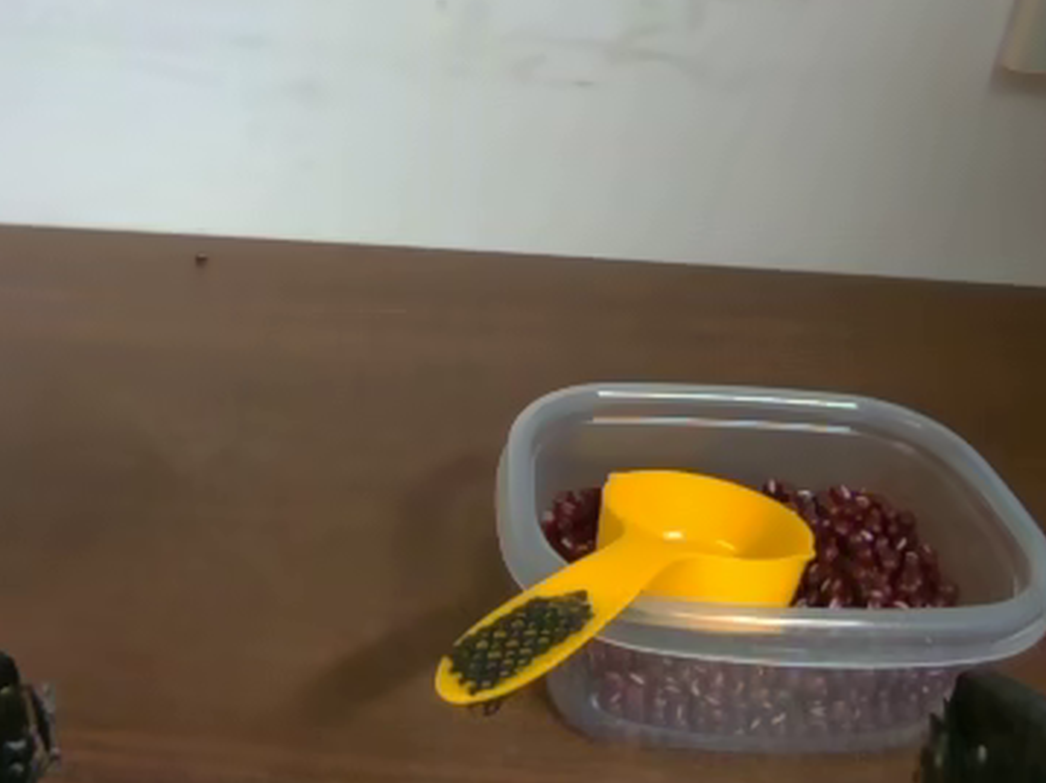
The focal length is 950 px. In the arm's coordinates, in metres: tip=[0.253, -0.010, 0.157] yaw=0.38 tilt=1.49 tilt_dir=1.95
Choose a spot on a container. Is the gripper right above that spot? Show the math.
Container: pixel (778, 696)
Where the gripper would land: below the picture
Gap right in the picture ≈ 0.089 m
Gap up in the picture ≈ 0.126 m
Picture right, in the arm's axes = (cos(yaw), sin(yaw)) = (cos(0.38), sin(0.38)) = (0.929, 0.371)
Picture up, in the arm's axes = (-sin(yaw), cos(yaw)) = (-0.371, 0.929)
Move = gap right × picture right + gap up × picture up = 0.089 × (0.929, 0.371) + 0.126 × (-0.371, 0.929) = (0.036, 0.150) m
Target = tip + move = (0.253, -0.010) + (0.036, 0.150) = (0.289, 0.140) m
Distance to move = √(0.036² + 0.150²) = 0.154 m
Lined up (within 0.02 m)? 0.154 ≥ 0.02, so no
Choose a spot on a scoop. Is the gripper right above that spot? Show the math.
Scoop: pixel (647, 571)
Where the gripper would land: below the picture
Gap right in the picture ≈ 0.045 m
Gap up in the picture ≈ 0.127 m
Picture right, in the arm's axes = (cos(yaw), sin(yaw)) = (cos(0.38), sin(0.38)) = (0.929, 0.371)
Picture up, in the arm's axes = (-sin(yaw), cos(yaw)) = (-0.371, 0.929)
Move = gap right × picture right + gap up × picture up = 0.045 × (0.929, 0.371) + 0.127 × (-0.371, 0.929) = (-0.005, 0.135) m
Target = tip + move = (0.253, -0.010) + (-0.005, 0.135) = (0.248, 0.125) m
Distance to move = √((-0.005)² + 0.135²) = 0.135 m
Lined up (within 0.02 m)? 0.135 ≥ 0.02, so no
